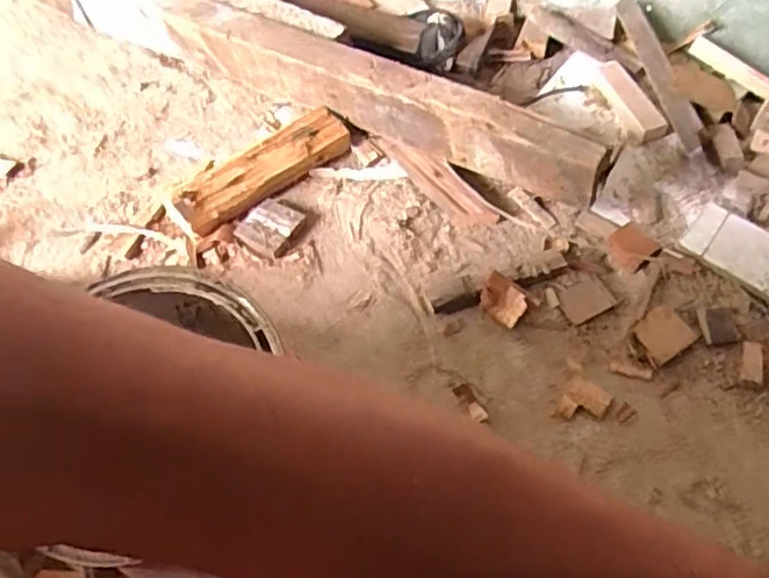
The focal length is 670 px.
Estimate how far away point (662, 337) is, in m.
0.54
